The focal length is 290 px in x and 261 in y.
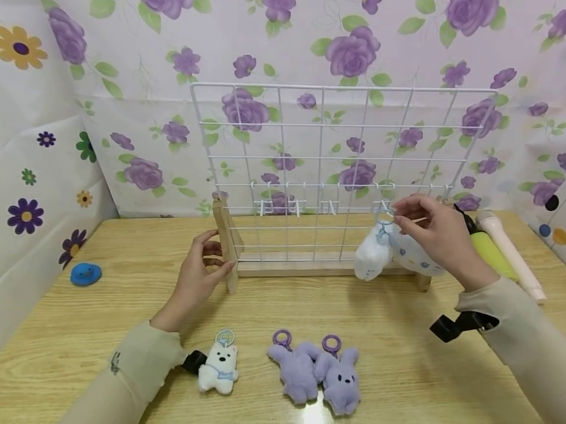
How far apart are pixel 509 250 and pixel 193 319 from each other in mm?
615

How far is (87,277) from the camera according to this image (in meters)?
0.56

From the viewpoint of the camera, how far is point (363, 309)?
1.638ft

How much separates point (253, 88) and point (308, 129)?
128 millimetres

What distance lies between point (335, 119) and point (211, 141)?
0.796ft

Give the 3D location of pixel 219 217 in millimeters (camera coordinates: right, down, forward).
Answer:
(-95, 10, 449)

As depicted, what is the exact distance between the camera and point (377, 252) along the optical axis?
410mm

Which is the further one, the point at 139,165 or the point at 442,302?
the point at 139,165

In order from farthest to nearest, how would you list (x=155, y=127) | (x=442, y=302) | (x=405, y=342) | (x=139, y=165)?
(x=139, y=165)
(x=155, y=127)
(x=442, y=302)
(x=405, y=342)

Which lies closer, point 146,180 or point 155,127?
point 155,127

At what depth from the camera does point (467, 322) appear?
1.013 ft

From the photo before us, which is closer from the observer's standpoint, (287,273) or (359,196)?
(287,273)

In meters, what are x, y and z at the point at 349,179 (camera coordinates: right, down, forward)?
(0.150, -0.080, 0.642)

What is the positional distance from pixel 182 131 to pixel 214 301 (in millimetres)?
349

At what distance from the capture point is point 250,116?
0.55 meters

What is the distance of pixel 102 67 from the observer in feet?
1.60

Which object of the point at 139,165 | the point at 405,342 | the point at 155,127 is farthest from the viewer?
the point at 139,165

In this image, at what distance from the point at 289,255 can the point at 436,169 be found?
0.39 metres

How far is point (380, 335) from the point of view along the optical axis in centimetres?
45.8

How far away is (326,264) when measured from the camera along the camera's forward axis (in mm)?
544

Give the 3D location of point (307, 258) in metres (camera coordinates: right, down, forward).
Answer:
(0.047, 0.099, 0.550)

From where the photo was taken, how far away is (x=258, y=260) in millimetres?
558

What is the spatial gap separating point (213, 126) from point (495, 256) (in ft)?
2.01
